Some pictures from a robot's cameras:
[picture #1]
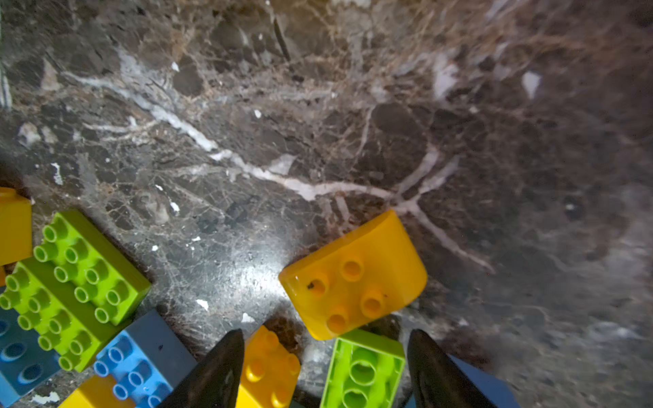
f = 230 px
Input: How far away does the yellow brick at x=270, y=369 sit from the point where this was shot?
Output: 108 millimetres
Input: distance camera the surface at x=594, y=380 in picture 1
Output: 101 millimetres
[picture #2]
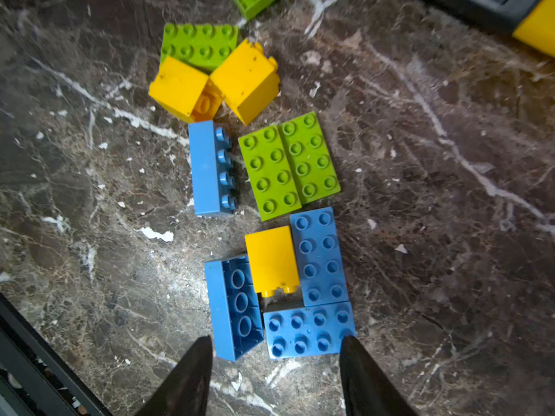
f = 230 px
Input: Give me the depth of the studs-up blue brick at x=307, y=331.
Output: 166 millimetres
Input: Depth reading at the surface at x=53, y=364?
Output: 203 millimetres
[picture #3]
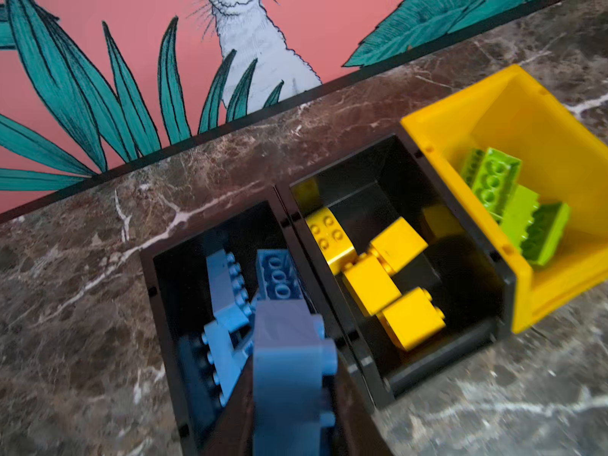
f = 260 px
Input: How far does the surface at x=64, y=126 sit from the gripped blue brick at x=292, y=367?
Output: 368 millimetres
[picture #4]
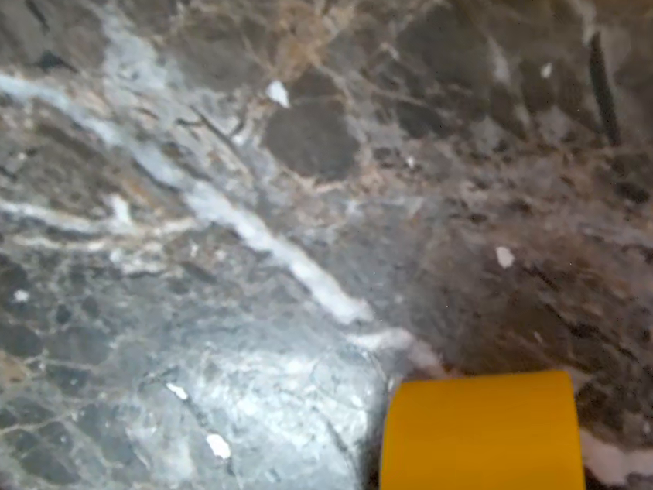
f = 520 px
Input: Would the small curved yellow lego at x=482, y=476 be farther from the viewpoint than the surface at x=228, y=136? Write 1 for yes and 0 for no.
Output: 0
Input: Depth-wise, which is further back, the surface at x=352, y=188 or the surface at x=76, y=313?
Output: the surface at x=76, y=313
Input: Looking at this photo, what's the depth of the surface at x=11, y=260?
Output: 120 millimetres
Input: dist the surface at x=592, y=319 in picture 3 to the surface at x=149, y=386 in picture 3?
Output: 408 millimetres
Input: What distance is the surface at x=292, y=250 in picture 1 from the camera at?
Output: 117 millimetres
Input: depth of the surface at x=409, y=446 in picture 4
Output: 82 millimetres
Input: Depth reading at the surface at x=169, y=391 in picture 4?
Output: 115 millimetres
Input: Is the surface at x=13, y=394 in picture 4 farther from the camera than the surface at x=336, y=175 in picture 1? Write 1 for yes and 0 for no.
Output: 1
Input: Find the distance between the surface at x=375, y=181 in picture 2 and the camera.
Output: 188 millimetres
